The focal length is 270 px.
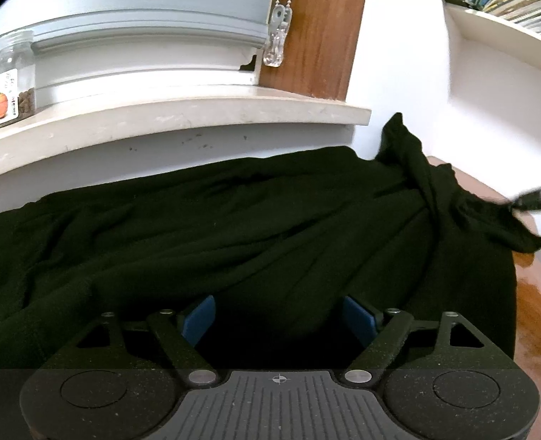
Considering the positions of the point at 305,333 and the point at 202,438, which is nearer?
the point at 202,438

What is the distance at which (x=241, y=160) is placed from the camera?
0.971 feet

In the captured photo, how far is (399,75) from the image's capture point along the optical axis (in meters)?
0.421

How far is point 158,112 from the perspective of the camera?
0.592ft

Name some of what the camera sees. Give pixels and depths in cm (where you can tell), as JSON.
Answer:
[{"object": "stone window sill", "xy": [167, 122]}, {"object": "black garment", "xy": [238, 222], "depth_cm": 21.1}, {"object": "white wall", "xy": [414, 80], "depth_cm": 46.1}, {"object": "glass jar", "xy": [13, 80]}]

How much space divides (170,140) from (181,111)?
0.053 metres

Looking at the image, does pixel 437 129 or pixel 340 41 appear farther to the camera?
pixel 437 129

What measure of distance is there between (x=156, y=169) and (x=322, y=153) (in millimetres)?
219

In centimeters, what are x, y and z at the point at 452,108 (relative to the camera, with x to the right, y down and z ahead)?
(57.2, -36.3, 64.6)

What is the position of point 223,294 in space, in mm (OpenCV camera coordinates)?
(-29, 45, 158)

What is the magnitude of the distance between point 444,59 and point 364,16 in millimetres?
422

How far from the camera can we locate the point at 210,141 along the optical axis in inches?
10.55

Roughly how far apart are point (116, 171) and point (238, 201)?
12.1cm

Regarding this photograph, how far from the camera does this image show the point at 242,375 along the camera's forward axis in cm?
5.9

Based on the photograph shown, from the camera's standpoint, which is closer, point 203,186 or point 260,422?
point 260,422

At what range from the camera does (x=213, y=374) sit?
0.060 metres

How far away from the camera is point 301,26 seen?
272mm

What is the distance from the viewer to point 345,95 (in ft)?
1.100
